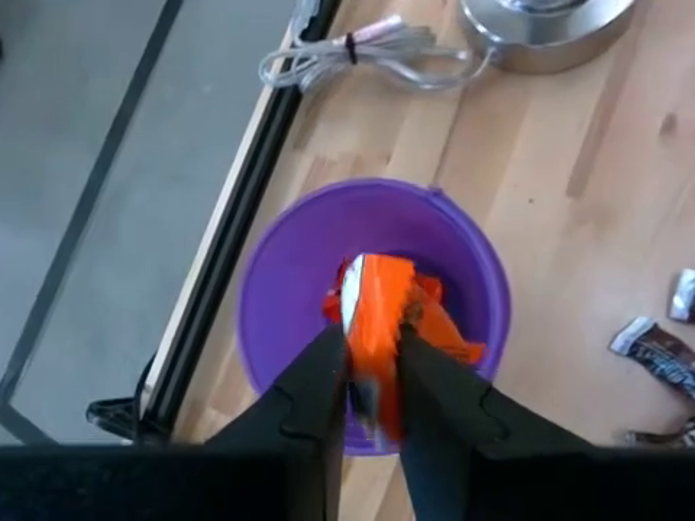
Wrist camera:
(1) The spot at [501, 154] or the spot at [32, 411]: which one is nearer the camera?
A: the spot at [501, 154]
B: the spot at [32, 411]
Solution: A
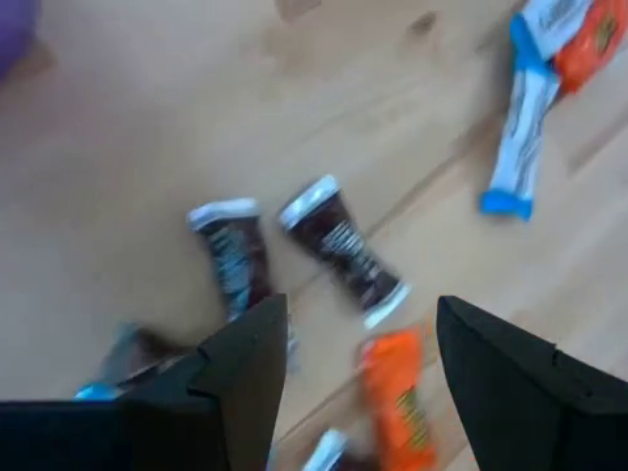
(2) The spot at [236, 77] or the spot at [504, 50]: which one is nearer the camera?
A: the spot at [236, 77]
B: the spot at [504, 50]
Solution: A
